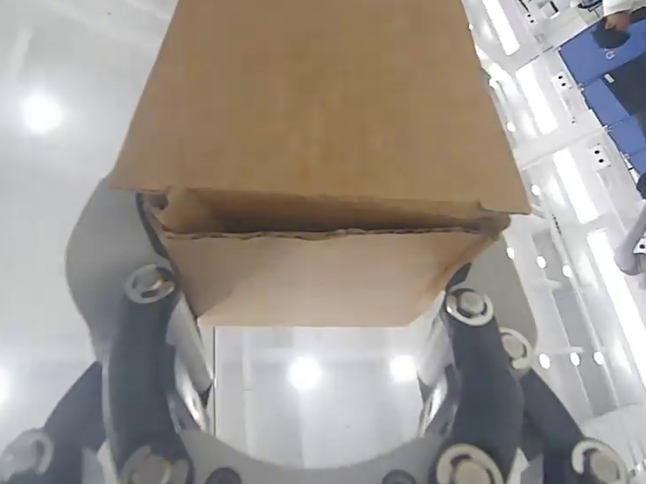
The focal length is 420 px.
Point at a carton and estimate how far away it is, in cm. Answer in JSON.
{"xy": [305, 142], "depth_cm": 8.6}
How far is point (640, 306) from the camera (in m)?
6.076
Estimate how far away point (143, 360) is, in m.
0.075
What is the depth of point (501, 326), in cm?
9.2
